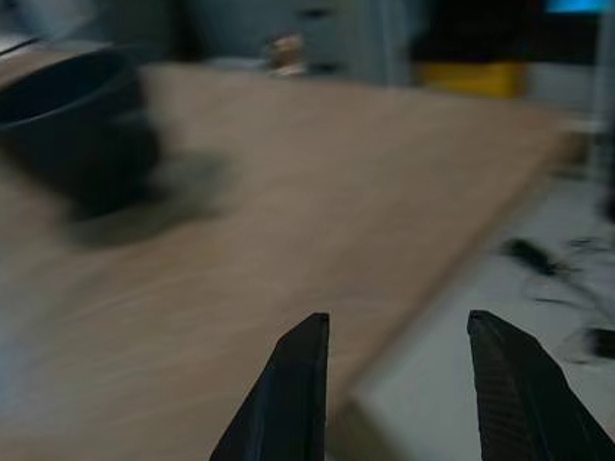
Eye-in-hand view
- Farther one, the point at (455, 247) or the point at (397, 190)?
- the point at (397, 190)
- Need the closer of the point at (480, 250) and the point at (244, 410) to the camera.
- the point at (244, 410)
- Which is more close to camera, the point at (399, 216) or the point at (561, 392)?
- the point at (561, 392)
